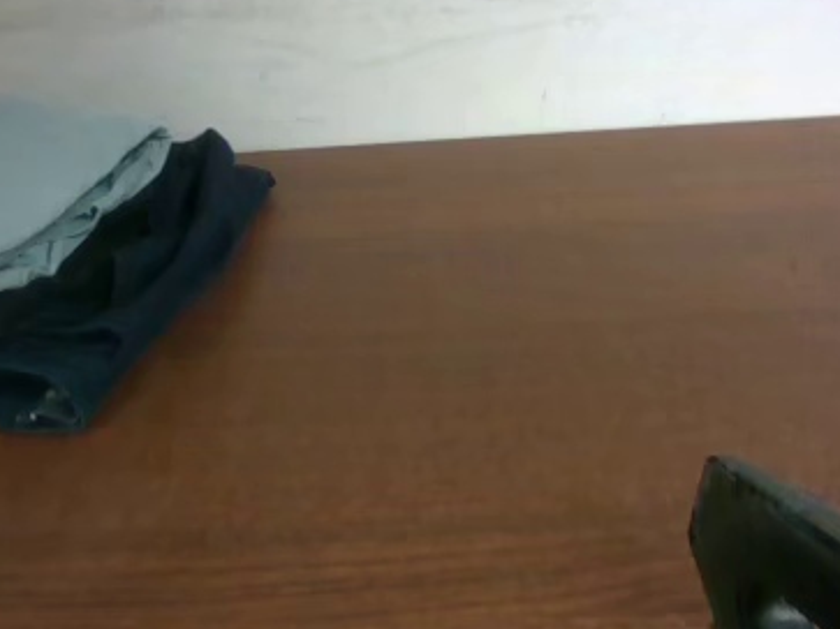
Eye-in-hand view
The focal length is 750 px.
[INFO] distance camera to the navy garment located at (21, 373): 0.348m.
[INFO] lateral gap from the fingertips to the navy garment: Left: 0.146m.
